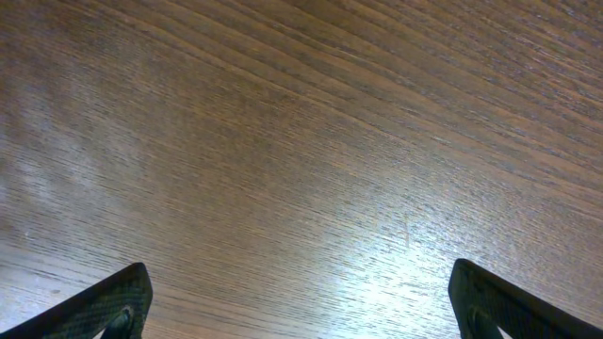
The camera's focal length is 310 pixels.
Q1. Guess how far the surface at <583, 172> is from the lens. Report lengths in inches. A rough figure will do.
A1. roughly 6 inches

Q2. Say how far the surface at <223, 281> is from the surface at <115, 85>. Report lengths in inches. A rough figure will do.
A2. roughly 5 inches

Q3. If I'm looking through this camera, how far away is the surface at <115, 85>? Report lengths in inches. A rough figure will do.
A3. roughly 5 inches

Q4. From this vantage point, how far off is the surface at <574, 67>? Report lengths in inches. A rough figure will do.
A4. roughly 5 inches

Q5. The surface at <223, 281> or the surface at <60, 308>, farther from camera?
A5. the surface at <223, 281>

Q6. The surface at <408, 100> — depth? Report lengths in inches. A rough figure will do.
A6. roughly 5 inches

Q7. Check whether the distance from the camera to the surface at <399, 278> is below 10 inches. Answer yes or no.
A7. yes

